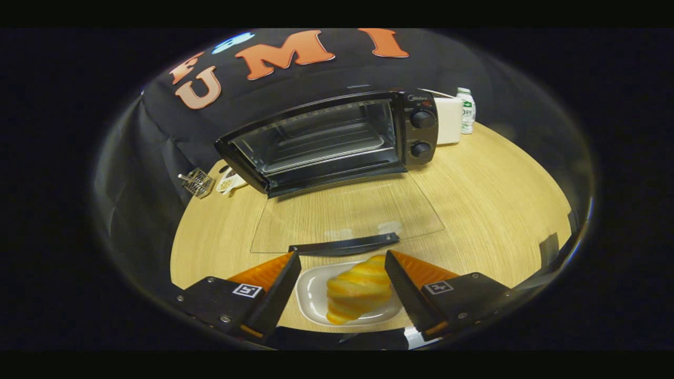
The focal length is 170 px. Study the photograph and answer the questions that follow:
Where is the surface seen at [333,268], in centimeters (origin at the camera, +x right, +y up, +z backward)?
(-1.3, -12.7, -24.3)

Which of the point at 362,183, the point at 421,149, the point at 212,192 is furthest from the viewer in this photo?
the point at 212,192

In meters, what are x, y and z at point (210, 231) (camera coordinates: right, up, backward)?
(-0.380, -0.118, -0.384)

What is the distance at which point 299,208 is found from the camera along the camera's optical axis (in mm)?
351

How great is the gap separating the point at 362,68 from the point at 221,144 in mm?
712

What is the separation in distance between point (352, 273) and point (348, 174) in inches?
8.37

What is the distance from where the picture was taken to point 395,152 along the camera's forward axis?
0.303 m

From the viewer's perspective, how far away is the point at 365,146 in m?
0.312

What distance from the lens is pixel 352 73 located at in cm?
58.7

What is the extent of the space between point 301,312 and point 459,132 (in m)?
0.549

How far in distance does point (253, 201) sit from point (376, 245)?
1.120 feet

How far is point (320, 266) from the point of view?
0.841 ft

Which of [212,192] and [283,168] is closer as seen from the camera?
[283,168]

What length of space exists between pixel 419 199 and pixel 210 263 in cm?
50.7

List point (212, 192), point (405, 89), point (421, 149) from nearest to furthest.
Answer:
1. point (405, 89)
2. point (421, 149)
3. point (212, 192)

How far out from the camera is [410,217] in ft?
0.899

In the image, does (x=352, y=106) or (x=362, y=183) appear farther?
(x=362, y=183)

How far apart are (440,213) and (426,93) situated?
0.747 ft

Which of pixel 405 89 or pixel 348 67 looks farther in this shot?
pixel 348 67

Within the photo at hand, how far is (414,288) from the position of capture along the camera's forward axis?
8.4cm

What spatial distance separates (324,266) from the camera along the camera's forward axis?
0.824 ft

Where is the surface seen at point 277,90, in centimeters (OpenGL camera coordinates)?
(-30.4, 57.6, -62.4)

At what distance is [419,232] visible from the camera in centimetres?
25.1
